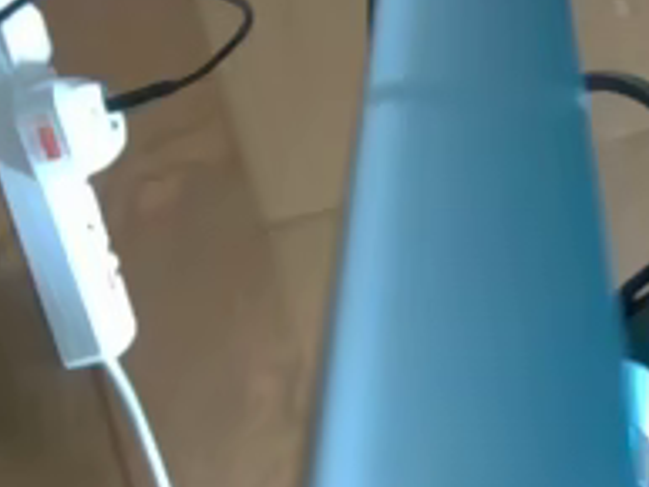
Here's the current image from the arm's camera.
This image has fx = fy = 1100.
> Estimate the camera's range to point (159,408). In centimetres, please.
72 cm
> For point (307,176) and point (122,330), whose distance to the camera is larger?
point (307,176)
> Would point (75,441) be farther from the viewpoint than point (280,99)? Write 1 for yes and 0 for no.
0
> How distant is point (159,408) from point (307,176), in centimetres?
36 cm
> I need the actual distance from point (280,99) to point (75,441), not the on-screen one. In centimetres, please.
48 cm
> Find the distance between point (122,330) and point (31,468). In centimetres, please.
11 cm
